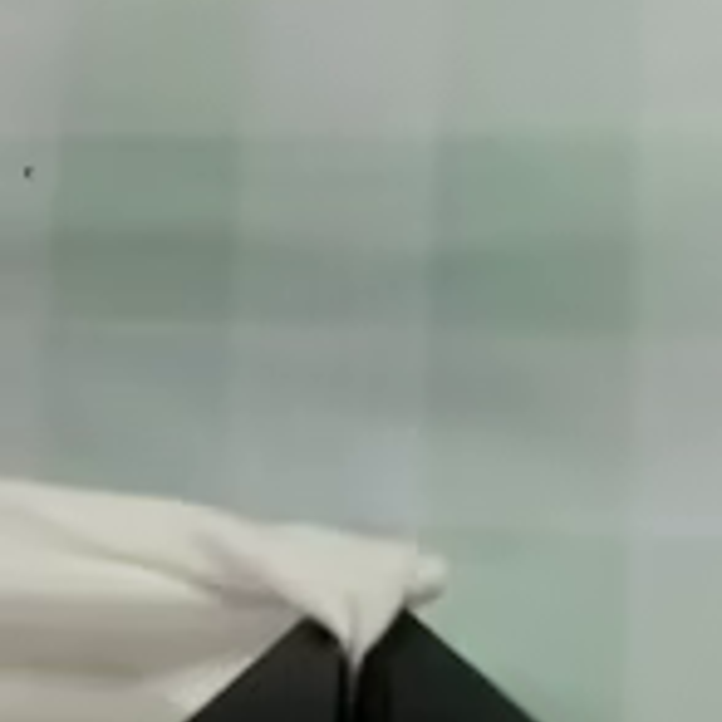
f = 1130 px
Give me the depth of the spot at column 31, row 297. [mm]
236mm

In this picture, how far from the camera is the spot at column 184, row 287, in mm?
233mm

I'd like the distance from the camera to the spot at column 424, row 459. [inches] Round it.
9in

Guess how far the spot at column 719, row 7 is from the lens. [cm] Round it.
23cm

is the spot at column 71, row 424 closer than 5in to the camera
No

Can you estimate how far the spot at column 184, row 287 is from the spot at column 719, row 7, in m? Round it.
0.12m

